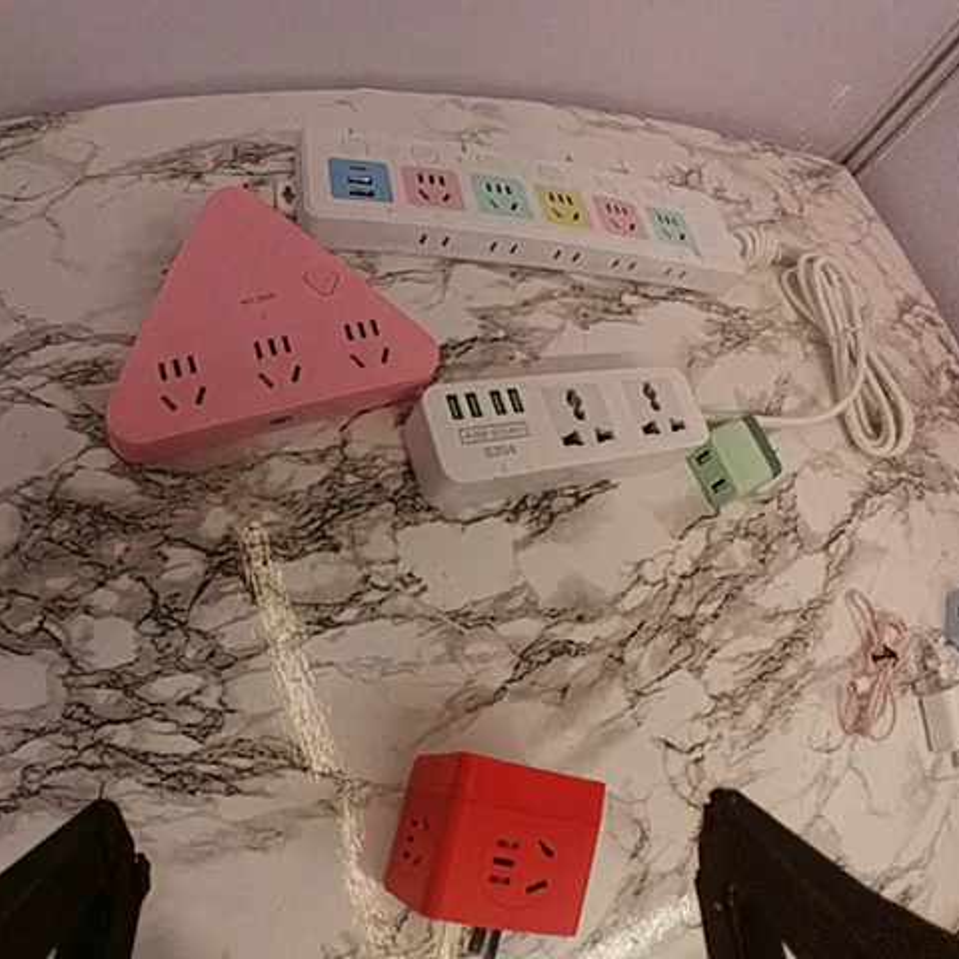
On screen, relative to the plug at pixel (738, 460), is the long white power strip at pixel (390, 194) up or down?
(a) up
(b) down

(a)

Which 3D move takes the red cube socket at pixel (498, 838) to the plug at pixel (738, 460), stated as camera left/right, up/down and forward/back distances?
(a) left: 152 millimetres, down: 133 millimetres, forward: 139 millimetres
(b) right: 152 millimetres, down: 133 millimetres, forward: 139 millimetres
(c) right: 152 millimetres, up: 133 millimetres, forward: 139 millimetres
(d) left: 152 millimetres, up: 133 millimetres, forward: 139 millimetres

(c)

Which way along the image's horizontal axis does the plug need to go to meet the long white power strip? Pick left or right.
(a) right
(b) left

(b)

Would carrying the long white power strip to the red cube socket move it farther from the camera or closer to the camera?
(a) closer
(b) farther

(a)

